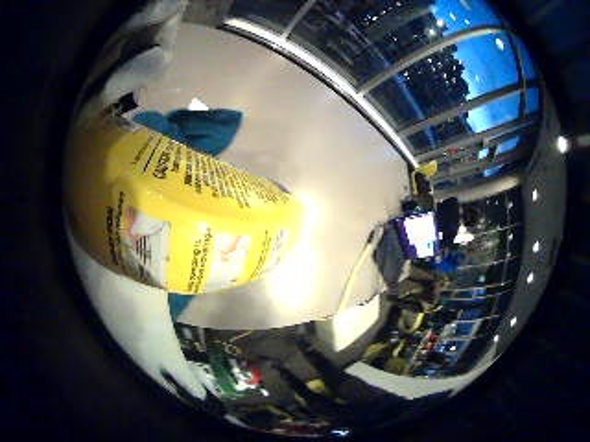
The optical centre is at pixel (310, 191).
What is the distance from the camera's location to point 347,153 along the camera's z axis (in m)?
0.580

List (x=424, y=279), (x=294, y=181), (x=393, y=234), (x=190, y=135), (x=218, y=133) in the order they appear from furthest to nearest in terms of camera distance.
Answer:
(x=424, y=279) > (x=393, y=234) > (x=294, y=181) > (x=218, y=133) > (x=190, y=135)

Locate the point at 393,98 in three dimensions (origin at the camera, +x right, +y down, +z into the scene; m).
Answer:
(1.317, -1.428, 1.851)

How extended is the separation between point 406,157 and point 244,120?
3026 millimetres

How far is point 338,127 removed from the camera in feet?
1.919

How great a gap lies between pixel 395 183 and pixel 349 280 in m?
0.709

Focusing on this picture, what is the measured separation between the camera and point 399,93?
1.739 m

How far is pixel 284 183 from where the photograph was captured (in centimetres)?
37.3

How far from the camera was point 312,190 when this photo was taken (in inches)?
16.67

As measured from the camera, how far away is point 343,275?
42.1 centimetres

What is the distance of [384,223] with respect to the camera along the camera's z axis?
646 millimetres

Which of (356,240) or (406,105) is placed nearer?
(356,240)

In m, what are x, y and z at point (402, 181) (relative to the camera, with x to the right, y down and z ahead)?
(0.703, -0.029, 0.980)

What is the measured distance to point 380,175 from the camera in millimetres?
740

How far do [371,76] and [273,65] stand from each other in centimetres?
182.2

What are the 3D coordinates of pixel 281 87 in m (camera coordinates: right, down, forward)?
(-0.120, -0.361, 0.440)

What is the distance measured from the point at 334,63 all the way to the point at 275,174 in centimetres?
210.5

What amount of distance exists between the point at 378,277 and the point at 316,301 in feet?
1.213

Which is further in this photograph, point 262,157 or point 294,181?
point 294,181

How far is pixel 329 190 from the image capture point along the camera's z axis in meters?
0.465

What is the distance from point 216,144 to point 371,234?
0.632 meters

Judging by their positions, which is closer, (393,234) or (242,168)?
(242,168)

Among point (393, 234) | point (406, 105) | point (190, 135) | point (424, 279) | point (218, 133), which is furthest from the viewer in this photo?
point (406, 105)
